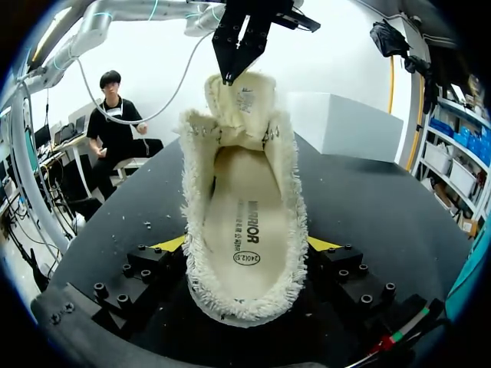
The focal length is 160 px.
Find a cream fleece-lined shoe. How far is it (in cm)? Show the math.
Location: (246, 245)
Edge pixels: (187, 202), (301, 197)
Size in the image = √((301 − 187)² + (202 − 197)²) = 114 px
Actual size ≈ 6.8 cm
Distance = focal length × actual size ÷ size in the image = 160 × 6.8 ÷ 114 = 9.5 cm
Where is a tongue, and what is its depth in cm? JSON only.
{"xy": [239, 101], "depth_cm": 14.6}
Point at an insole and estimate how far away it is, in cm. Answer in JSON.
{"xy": [246, 226], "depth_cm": 11.9}
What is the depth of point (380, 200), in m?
0.186
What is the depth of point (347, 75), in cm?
104.5
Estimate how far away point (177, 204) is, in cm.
17.3
